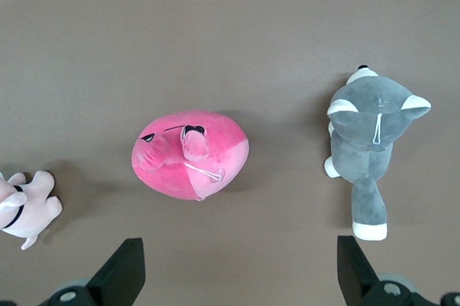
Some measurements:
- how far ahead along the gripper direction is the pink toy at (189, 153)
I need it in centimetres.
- 27.1 centimetres.
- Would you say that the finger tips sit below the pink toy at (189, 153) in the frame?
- Yes.
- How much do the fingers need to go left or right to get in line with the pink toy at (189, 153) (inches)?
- Left 3.3 inches.
